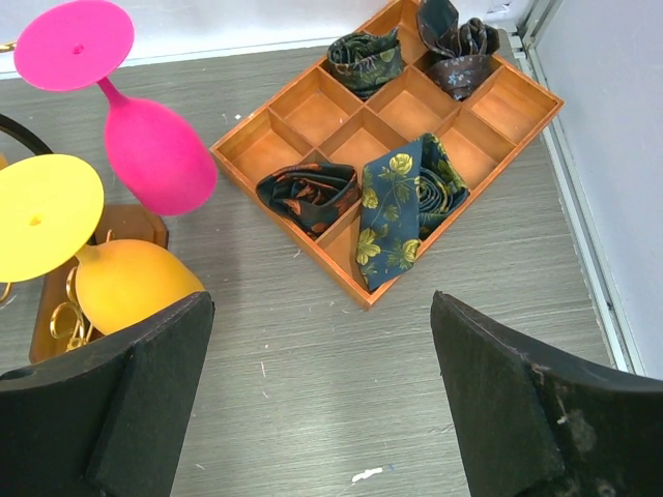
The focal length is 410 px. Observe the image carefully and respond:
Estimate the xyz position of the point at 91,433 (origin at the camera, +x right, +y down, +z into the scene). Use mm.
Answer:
(-43, 33, 75)

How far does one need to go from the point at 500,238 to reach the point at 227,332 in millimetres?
339

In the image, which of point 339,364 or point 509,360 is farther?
point 339,364

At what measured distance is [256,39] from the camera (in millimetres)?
589

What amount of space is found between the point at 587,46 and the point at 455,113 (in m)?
0.196

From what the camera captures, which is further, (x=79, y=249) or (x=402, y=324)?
(x=402, y=324)

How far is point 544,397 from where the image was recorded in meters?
0.072

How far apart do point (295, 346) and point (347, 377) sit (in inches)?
2.59

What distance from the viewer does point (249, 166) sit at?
516mm

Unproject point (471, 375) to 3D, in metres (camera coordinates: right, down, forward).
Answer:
(0.039, 0.033, 0.108)

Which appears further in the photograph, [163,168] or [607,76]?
[607,76]

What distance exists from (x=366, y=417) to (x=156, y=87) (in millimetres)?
509

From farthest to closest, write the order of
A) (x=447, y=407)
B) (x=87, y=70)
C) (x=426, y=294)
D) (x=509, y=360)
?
(x=426, y=294), (x=447, y=407), (x=87, y=70), (x=509, y=360)

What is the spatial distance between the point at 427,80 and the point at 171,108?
0.340 m

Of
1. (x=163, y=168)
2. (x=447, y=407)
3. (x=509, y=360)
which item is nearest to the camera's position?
(x=509, y=360)

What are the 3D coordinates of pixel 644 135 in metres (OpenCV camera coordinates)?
(0.345, -0.128, 0.435)

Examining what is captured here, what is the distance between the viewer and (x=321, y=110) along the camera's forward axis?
54.0 centimetres

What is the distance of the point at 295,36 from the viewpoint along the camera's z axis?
1.937ft

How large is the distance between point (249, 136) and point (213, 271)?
17.4cm

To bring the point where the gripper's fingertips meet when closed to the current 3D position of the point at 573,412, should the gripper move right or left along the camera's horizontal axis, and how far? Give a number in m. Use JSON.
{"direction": "right", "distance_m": 0.041}

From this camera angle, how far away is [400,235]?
0.429 metres

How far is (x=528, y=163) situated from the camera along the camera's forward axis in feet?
1.697

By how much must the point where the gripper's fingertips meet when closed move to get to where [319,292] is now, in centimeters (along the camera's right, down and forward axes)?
(-0.5, 2.7, 32.0)

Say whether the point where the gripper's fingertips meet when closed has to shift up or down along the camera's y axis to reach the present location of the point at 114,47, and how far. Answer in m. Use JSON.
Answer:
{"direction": "up", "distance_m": 0.147}

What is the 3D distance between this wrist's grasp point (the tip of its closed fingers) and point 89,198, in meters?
0.145

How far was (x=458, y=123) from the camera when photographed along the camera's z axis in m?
0.514

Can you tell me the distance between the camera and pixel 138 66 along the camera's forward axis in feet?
1.886
